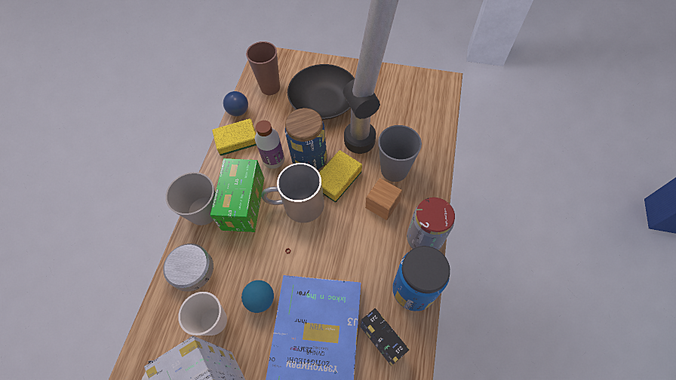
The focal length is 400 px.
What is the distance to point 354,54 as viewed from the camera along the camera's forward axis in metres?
2.181

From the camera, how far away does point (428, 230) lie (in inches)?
26.61

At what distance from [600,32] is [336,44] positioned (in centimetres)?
145.4

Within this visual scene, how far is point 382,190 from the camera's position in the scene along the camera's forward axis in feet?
2.567

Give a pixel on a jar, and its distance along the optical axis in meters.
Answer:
(421,278), 0.612 meters

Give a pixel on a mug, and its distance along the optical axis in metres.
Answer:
(299, 188), 0.843 metres

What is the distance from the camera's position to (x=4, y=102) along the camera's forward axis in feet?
6.843

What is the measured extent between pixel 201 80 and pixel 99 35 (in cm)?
73.6

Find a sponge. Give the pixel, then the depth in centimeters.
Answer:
(235,136), 88.0 centimeters

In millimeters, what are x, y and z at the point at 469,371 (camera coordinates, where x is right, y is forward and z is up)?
(473, 1439, -651)

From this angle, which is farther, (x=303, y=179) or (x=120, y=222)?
(x=120, y=222)

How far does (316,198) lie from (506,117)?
1535 mm

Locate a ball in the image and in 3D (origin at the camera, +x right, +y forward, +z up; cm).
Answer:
(235, 103), at (-22.8, 89.6, 19.3)

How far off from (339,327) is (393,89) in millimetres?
570

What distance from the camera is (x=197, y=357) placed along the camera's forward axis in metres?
0.512

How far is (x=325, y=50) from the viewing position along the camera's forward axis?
2200 mm

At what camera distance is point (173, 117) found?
2.012 m

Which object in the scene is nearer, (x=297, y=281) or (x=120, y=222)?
(x=297, y=281)

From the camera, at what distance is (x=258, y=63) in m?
0.865

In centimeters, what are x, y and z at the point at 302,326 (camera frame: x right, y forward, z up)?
(-6.1, 69.5, -23.6)

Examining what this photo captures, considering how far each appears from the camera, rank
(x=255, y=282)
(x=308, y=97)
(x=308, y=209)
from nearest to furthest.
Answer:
1. (x=255, y=282)
2. (x=308, y=209)
3. (x=308, y=97)
